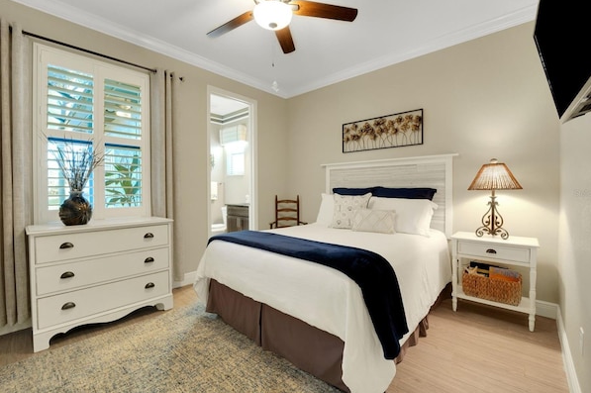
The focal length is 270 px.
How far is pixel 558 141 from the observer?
2350 millimetres

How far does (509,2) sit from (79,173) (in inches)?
160

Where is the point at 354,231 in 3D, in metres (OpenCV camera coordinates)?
(0.60, 0.35, 2.75)

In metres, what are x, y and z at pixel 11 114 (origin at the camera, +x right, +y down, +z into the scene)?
(-2.25, -0.65, 2.09)

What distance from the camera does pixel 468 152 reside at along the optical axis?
282 cm

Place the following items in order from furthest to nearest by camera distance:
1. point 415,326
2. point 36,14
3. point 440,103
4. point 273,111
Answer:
point 273,111, point 440,103, point 36,14, point 415,326

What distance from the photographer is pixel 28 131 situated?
2242mm

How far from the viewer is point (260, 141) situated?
4193mm

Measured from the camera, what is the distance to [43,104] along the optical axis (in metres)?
2.30

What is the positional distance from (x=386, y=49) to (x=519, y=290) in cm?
279

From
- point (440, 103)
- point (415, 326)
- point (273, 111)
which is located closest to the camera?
point (415, 326)

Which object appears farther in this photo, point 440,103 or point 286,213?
point 286,213

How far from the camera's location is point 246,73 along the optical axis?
3.80 m

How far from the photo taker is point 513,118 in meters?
2.56

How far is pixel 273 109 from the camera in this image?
174 inches

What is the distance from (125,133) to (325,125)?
2614 mm

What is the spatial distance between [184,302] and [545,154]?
3.74 metres

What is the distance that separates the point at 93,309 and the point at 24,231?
0.83 meters

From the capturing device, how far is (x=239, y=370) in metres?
1.73

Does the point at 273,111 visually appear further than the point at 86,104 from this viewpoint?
Yes

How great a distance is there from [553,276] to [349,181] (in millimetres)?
2223

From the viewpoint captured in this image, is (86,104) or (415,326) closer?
(415,326)

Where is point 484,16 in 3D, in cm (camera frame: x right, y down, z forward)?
(179, -171, 254)
